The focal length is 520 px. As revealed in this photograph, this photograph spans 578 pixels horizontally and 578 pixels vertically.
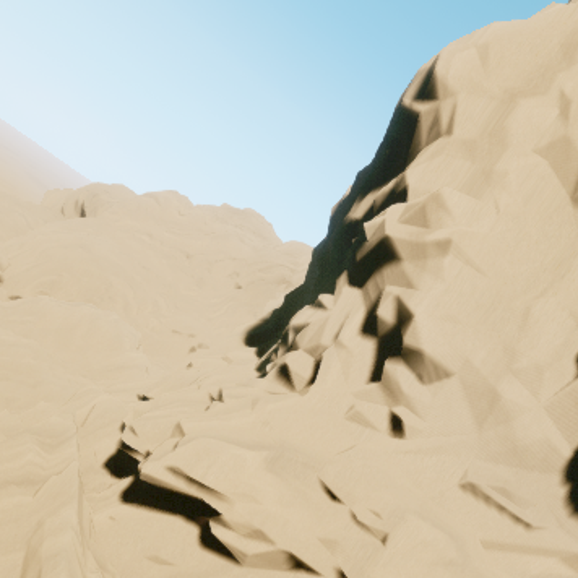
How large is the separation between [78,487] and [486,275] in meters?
9.72

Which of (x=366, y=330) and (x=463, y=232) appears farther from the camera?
(x=366, y=330)

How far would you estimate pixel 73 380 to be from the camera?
31196 millimetres

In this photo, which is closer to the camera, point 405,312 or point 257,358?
point 405,312

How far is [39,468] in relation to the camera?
12346mm

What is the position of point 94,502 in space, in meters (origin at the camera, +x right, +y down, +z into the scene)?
(-4.57, 5.04, 12.48)

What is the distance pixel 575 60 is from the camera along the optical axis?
11.2 metres

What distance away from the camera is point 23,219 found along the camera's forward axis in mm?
48802

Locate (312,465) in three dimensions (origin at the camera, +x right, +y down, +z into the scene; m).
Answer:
(0.53, 3.88, 11.46)

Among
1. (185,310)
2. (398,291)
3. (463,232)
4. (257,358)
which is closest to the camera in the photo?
(463,232)

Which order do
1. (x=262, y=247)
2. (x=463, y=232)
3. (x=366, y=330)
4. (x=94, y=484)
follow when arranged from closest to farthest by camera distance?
(x=463, y=232) < (x=366, y=330) < (x=94, y=484) < (x=262, y=247)

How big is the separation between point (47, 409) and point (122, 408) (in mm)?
2055

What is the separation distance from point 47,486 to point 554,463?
439 inches

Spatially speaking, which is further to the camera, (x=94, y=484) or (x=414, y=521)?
(x=94, y=484)

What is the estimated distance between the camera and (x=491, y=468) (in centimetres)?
1155

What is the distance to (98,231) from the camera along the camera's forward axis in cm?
4553

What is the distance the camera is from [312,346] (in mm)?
12975

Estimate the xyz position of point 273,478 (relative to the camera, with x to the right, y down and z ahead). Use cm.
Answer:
(-32, 402, 1110)

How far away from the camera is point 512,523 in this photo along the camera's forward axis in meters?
11.8

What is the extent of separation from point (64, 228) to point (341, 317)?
3824 centimetres

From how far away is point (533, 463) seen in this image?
37.4ft

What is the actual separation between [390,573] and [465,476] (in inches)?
104

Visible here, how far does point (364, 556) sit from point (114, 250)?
37153mm
